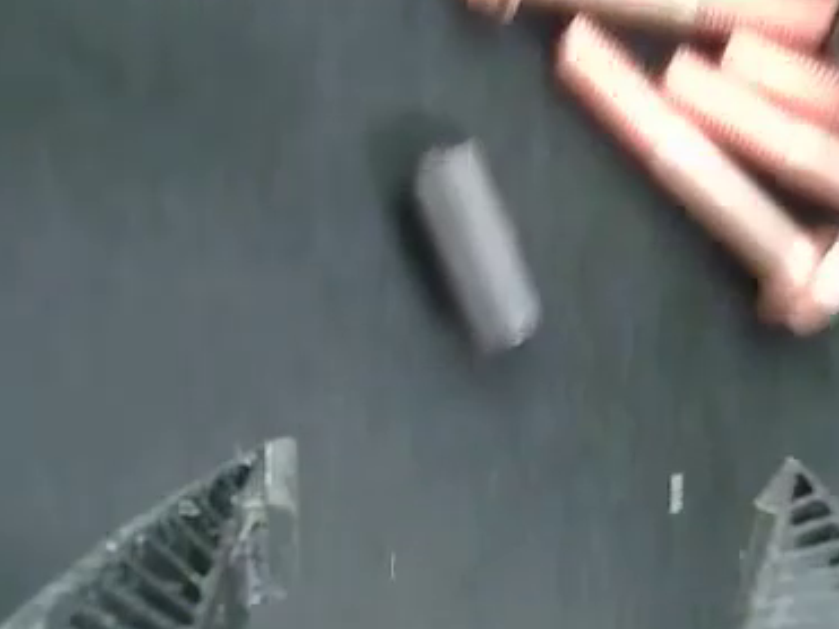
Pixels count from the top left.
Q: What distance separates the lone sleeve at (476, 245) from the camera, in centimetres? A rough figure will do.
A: About 19 cm.
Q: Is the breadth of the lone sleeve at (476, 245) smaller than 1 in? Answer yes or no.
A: Yes
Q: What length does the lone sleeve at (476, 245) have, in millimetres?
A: About 41 mm.
